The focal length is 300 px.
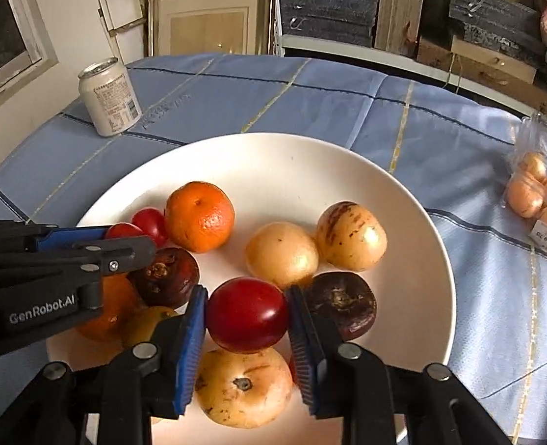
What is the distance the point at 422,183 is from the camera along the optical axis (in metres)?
0.248

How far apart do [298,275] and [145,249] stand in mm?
86

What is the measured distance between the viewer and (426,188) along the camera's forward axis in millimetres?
244

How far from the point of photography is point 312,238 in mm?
181

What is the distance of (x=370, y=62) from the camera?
1030 millimetres

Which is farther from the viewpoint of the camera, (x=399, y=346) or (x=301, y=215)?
(x=301, y=215)

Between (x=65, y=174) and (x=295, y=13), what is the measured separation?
111.6 centimetres

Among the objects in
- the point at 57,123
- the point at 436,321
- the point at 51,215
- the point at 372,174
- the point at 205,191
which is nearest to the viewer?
the point at 436,321

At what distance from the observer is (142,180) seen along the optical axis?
0.228 m

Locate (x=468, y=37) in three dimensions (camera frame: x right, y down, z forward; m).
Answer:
(0.688, -0.620, 0.724)

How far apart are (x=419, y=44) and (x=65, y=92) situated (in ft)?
4.736

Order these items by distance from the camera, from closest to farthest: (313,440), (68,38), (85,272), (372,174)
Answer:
(85,272) < (313,440) < (372,174) < (68,38)

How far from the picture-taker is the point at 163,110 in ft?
1.168

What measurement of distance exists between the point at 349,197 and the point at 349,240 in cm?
6.9

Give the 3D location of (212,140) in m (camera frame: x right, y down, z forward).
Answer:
(-0.051, -0.070, 0.245)

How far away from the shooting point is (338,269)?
17.7 centimetres

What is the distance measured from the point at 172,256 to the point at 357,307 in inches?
4.46

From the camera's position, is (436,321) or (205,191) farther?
(205,191)

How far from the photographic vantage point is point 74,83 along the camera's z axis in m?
1.012

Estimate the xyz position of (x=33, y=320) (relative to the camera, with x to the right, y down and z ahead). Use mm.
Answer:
(-67, 28, 62)

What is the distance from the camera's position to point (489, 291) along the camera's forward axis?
17.8cm

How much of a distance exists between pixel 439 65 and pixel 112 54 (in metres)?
1.404

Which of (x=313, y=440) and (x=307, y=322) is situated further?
(x=313, y=440)
